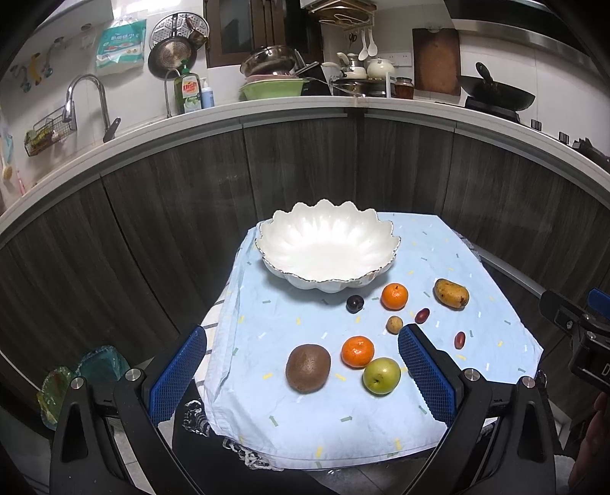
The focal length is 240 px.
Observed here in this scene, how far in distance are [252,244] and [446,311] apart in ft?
1.436

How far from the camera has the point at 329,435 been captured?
0.221 m

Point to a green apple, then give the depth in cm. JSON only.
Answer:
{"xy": [382, 374], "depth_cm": 24.4}

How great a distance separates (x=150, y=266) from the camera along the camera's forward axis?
0.574 meters

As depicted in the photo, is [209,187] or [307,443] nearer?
[307,443]

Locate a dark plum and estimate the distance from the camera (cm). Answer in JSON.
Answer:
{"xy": [355, 304], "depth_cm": 37.1}

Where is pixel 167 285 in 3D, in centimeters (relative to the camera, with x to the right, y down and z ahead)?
(-41.5, 8.1, 63.5)

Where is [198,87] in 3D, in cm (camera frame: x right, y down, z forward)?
(-44.2, -73.2, 72.6)

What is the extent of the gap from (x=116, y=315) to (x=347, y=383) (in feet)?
2.316

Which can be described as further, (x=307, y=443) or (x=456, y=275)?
(x=456, y=275)

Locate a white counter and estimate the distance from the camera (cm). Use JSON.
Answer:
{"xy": [305, 104], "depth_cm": 59.2}

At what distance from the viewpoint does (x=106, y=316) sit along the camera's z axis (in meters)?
0.531

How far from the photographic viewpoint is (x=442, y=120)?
0.487m

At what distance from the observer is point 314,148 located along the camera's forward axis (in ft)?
2.349

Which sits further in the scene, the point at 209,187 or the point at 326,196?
the point at 326,196

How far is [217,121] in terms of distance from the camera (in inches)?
19.49

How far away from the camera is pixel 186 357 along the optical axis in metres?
0.082

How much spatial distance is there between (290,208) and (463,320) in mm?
618

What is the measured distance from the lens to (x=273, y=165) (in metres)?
0.663

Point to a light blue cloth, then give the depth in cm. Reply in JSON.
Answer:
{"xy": [289, 422], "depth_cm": 23.7}

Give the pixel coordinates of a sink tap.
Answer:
(106, 109)

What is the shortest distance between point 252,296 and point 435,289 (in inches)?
13.30

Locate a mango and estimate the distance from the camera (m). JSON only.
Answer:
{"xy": [451, 293], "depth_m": 0.345}
